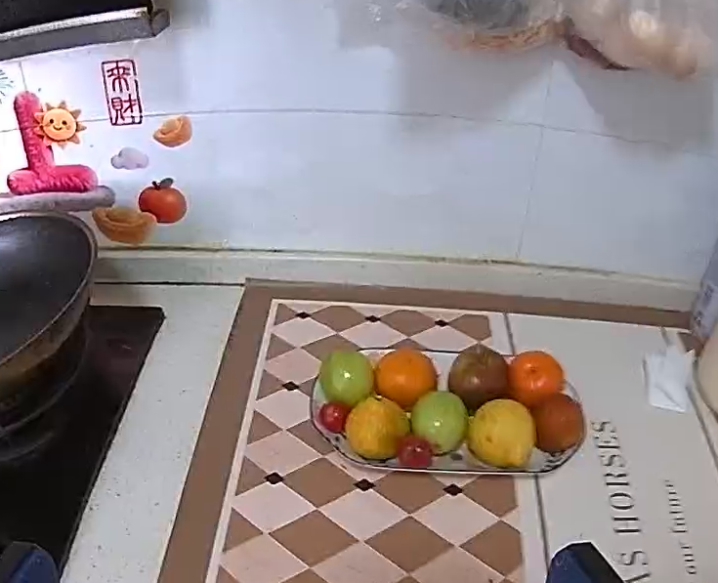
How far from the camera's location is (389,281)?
772mm

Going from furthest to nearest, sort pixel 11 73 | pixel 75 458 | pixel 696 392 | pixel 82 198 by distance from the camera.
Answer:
pixel 82 198, pixel 696 392, pixel 11 73, pixel 75 458

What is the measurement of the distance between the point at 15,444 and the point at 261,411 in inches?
10.38

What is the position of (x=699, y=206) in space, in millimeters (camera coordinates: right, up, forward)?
(446, 123, 691)

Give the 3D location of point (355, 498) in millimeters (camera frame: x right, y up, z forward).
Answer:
(-2, -187, 523)

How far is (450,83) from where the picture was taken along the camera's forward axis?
0.624m

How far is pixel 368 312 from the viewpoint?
74.1 cm

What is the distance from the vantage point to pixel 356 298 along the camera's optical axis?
0.760 metres

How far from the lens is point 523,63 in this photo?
60.4 centimetres

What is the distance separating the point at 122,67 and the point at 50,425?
1.324ft

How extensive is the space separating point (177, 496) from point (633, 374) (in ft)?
1.757

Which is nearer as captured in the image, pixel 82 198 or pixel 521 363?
pixel 521 363

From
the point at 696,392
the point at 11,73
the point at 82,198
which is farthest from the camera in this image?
the point at 82,198

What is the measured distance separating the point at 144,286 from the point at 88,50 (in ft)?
1.069

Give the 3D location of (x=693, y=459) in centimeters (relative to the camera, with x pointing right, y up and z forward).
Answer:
(37.2, -17.0, 56.7)

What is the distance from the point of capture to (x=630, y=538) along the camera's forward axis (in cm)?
49.2

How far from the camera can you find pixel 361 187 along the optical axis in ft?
2.320

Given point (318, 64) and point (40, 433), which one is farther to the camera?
point (318, 64)

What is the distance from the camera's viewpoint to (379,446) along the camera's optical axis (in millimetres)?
519

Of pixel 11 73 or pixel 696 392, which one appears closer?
pixel 11 73

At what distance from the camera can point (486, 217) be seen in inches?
28.57

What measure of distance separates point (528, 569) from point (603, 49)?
1.608 feet

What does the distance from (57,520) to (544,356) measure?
0.506 meters
